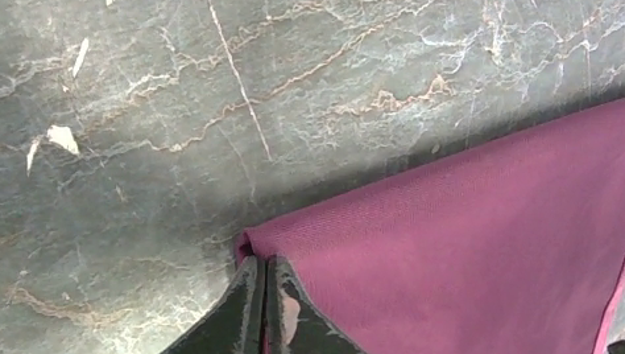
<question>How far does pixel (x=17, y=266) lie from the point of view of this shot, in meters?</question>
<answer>About 0.119 meters.</answer>
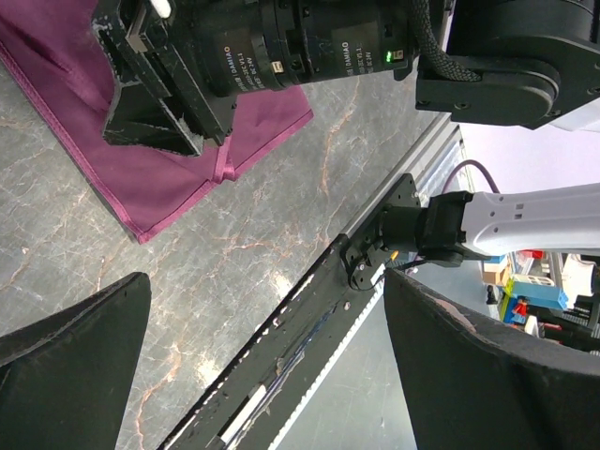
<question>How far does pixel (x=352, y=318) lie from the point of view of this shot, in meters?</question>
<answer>About 0.558 meters.</answer>
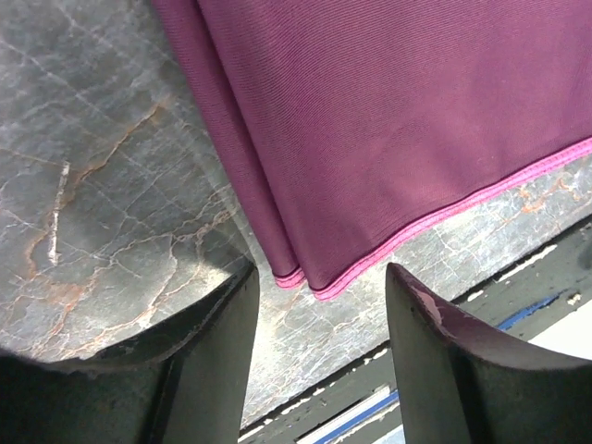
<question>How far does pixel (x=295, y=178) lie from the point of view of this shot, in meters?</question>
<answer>About 0.127 meters.</answer>
